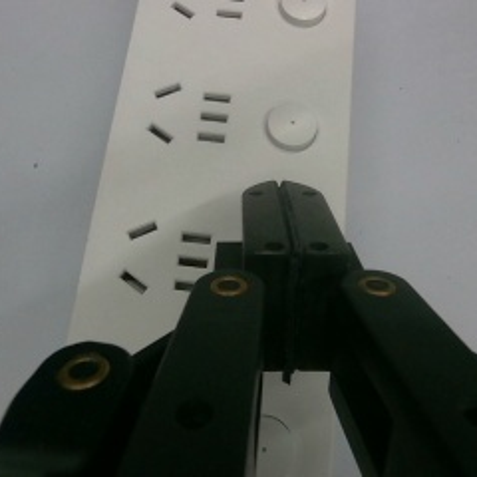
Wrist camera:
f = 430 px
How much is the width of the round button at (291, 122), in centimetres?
1.4 centimetres

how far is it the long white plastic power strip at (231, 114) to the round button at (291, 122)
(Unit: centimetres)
1.7 centimetres

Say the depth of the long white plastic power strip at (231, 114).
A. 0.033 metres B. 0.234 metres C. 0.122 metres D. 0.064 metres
C. 0.122 metres

